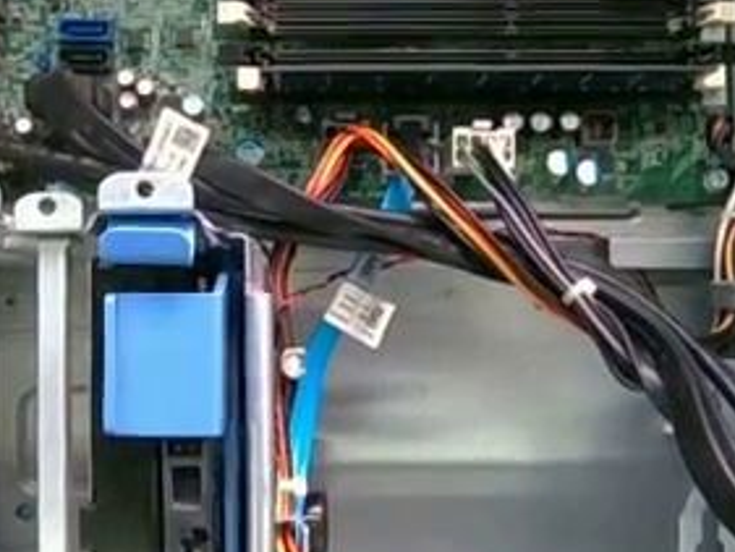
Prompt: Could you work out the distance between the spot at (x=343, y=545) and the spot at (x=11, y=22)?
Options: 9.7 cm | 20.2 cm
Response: 20.2 cm

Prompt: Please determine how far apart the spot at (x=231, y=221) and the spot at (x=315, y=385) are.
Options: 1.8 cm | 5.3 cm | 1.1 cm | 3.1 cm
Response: 5.3 cm

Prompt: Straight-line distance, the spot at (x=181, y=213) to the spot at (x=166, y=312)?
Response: 1.8 cm.

